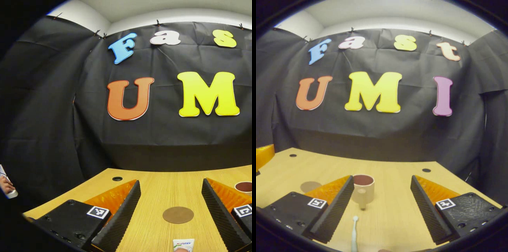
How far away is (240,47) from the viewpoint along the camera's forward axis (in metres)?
0.442

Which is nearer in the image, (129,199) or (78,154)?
(129,199)

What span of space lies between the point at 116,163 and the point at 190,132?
461 mm

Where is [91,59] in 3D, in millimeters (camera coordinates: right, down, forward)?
(-331, -587, 864)

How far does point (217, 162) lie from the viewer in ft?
1.637

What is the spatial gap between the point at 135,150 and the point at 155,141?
125 millimetres

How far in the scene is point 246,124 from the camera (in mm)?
430

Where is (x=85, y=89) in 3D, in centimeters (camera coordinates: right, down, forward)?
(-29.8, -27.9, 81.7)

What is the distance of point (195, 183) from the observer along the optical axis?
0.412 m

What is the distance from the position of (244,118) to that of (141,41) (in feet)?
2.983

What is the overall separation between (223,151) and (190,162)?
0.196 metres

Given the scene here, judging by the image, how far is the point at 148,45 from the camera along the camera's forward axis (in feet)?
2.312

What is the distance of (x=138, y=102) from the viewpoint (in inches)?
26.62

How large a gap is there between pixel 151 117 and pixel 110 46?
30.28 inches

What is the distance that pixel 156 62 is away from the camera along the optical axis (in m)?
0.668

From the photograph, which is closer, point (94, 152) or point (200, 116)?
point (200, 116)

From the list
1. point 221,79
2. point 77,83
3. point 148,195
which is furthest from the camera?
point 77,83

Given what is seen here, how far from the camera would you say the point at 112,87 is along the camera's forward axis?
0.749 meters

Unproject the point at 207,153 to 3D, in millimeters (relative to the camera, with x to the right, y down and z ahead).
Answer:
(401, 161, 521)

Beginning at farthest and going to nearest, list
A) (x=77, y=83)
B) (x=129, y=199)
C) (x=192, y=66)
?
(x=77, y=83) → (x=192, y=66) → (x=129, y=199)

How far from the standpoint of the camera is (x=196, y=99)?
1.837 ft

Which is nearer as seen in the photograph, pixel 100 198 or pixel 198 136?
pixel 100 198

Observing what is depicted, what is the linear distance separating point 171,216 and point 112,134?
55.3 centimetres
